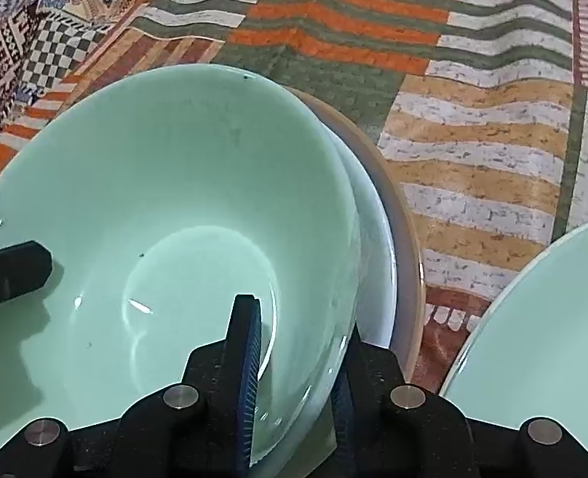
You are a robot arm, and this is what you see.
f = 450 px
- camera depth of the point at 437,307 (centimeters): 15.5
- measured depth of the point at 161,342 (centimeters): 14.8
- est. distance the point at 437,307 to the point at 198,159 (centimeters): 9.9
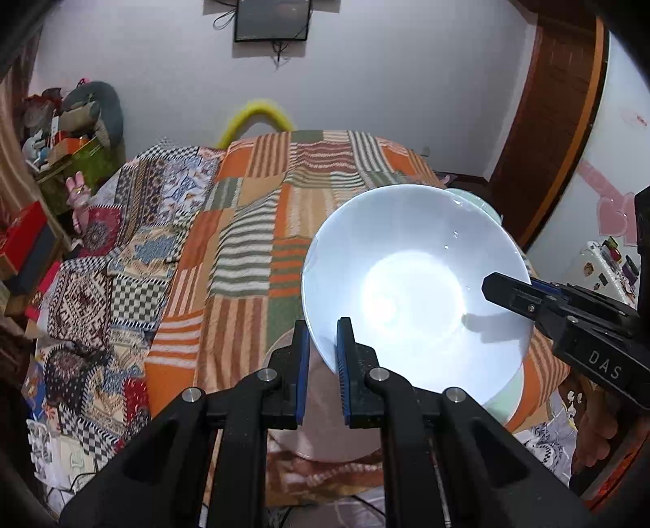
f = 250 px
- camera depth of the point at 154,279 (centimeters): 47.9
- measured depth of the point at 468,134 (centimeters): 167.0
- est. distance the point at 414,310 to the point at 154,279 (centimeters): 55.4
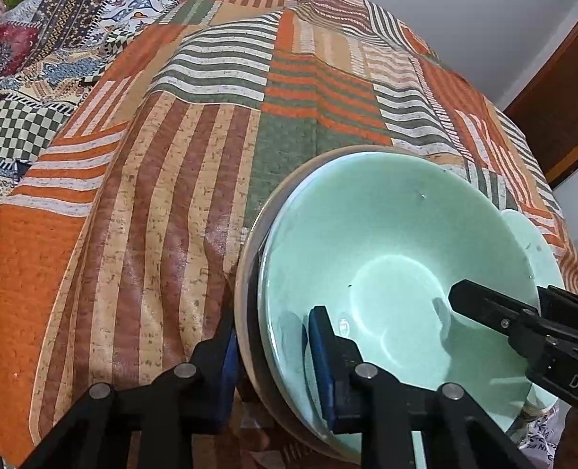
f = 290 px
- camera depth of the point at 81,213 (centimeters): 15.6
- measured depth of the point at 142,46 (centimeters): 30.2
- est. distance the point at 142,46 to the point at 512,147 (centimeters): 57.8
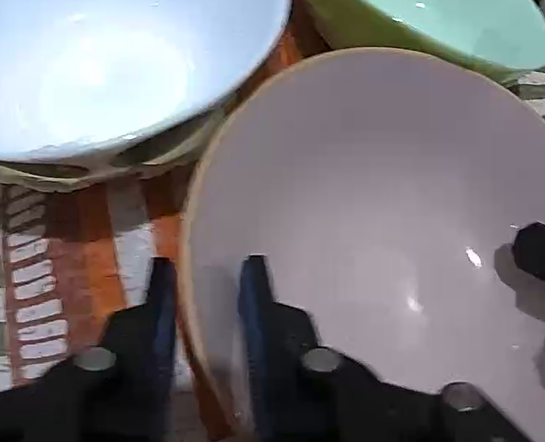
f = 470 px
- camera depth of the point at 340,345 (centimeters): 15.1
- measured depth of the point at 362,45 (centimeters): 17.1
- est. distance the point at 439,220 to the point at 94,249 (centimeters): 12.5
